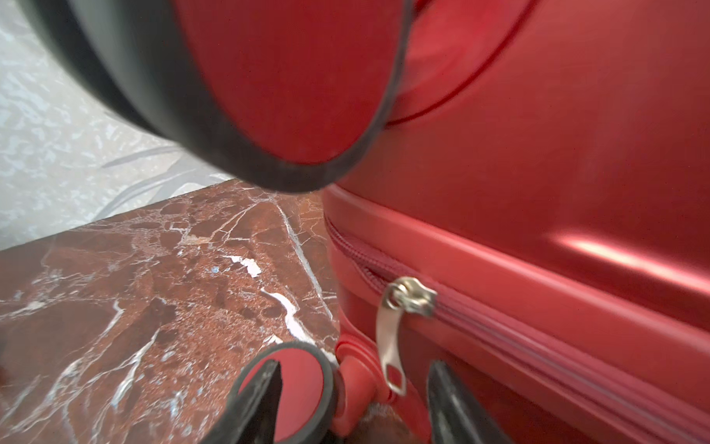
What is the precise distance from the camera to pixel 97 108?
364 millimetres

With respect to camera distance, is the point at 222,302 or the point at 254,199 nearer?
the point at 222,302

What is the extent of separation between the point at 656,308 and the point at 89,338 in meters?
0.33

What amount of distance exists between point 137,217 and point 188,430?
0.30 metres

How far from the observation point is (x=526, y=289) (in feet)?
0.24

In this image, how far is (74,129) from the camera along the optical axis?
0.35 m

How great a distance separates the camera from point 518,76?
2.20 inches

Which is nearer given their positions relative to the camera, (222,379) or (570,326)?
(570,326)

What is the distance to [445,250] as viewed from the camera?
0.279 feet

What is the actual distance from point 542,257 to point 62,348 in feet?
1.05

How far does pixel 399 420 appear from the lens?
167 mm

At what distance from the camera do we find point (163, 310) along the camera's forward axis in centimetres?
23.2

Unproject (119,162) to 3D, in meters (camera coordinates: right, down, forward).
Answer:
(-0.362, -0.085, 0.398)

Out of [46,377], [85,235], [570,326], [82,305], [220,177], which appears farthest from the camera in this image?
[220,177]

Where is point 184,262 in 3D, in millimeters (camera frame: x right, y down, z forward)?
(-186, 41, 284)

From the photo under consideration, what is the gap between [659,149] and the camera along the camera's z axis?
4.9cm

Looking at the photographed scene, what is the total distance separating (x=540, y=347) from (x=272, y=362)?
0.08m

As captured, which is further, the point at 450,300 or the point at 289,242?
the point at 289,242

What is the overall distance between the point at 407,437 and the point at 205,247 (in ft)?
0.88

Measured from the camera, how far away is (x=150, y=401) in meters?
0.17

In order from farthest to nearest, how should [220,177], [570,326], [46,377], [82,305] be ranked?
[220,177] > [82,305] > [46,377] > [570,326]

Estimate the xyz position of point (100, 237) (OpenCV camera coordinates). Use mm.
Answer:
(-314, 17, 319)

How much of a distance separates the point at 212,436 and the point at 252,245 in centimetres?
26.2
